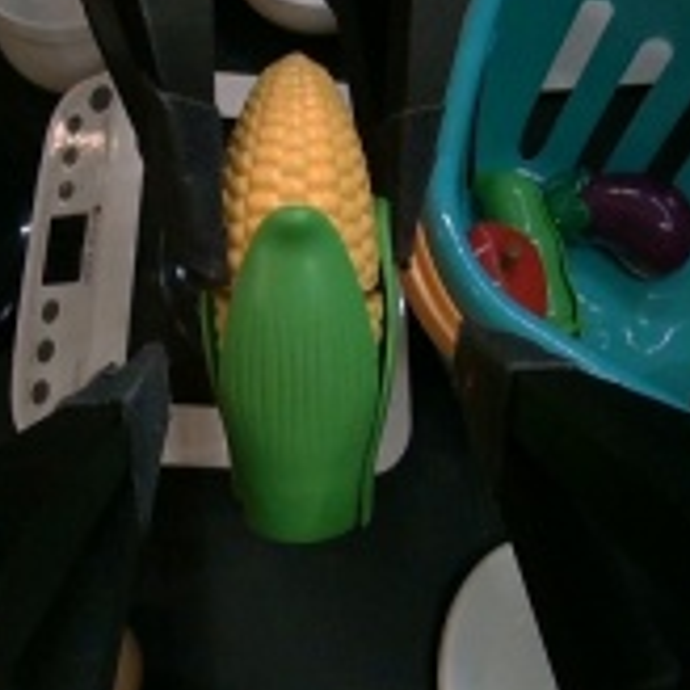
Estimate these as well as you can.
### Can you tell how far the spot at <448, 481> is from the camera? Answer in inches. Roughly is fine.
~14 in

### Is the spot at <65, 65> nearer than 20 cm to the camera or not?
No

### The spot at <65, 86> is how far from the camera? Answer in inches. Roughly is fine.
~14 in

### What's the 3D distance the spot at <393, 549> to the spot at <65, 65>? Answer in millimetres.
~260 mm

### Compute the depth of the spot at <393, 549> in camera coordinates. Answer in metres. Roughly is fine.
~0.34 m

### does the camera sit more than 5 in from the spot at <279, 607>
Yes

